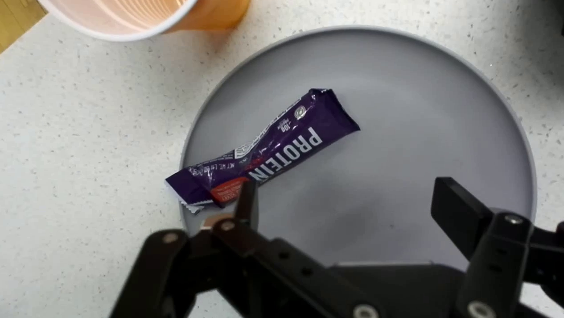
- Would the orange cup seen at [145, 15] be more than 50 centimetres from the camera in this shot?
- no
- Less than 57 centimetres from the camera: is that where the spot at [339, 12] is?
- yes
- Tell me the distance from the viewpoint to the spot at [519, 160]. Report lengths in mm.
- ~231 millimetres
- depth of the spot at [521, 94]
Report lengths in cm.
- ~22.4 centimetres
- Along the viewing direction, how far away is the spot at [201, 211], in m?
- ~0.277 metres
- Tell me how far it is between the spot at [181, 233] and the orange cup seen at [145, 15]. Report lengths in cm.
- ~14.5 centimetres
